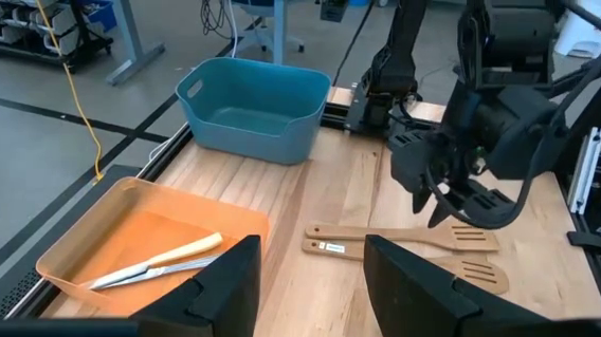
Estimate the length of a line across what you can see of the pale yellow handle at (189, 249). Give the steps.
Real span ≈ 11.1 cm
Edge pixels: (149, 265), (222, 237)
Span in pixels = sqrt((222 - 149)^2 + (265 - 237)^2) = 78 px
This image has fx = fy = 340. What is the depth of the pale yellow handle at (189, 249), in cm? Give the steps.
Distance from the camera = focal length * real span / span in pixels = 340 * 11.1 / 78 = 48.4 cm
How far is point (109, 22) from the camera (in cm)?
302.3
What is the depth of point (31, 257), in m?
0.707
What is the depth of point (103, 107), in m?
2.351
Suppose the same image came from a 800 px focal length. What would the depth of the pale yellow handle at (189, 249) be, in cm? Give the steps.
Distance from the camera = focal length * real span / span in pixels = 800 * 11.1 / 78 = 113.8 cm
